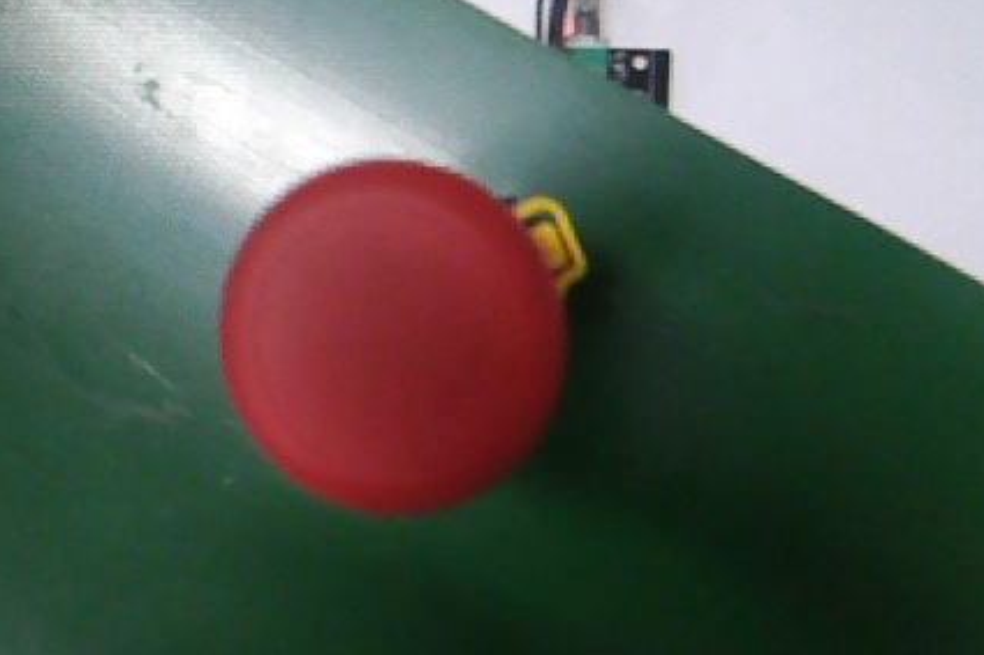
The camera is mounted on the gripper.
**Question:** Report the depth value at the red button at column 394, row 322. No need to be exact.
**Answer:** Along the camera's viewing axis, the red button at column 394, row 322 is 9cm out.

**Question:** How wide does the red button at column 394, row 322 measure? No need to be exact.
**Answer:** The width across the red button at column 394, row 322 works out to 3cm.

